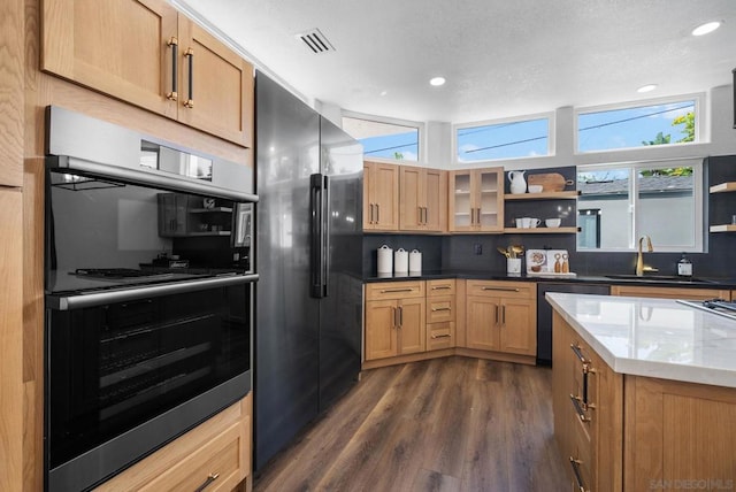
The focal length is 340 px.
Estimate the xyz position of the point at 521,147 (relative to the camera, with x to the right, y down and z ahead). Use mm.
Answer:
(1942, -1244, 4352)

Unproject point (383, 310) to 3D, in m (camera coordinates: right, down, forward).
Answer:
(0.16, 0.67, 3.53)

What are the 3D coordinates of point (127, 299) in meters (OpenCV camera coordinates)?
(-0.72, 0.16, 1.03)

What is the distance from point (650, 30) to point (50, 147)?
11.8ft

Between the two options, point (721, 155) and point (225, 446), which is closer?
point (225, 446)

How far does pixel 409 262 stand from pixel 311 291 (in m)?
2.23

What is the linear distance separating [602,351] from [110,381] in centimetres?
154

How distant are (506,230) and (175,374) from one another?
12.2 ft

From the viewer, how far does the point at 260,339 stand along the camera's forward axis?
1.73 m

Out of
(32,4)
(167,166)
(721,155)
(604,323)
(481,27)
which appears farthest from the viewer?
(721,155)

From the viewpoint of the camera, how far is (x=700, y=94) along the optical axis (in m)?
3.68

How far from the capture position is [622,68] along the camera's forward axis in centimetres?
310

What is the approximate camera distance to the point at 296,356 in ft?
6.69

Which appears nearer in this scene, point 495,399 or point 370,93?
point 495,399

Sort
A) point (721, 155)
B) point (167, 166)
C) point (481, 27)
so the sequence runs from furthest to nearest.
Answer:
point (721, 155) > point (481, 27) > point (167, 166)

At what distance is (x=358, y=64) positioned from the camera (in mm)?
3066

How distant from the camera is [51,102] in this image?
91 cm

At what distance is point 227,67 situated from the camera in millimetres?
1502

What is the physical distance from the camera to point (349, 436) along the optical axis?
7.38 ft

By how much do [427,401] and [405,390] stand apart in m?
0.28

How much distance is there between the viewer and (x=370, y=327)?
3467 millimetres

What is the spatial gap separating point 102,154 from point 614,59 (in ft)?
12.2

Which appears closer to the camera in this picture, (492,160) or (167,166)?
(167,166)
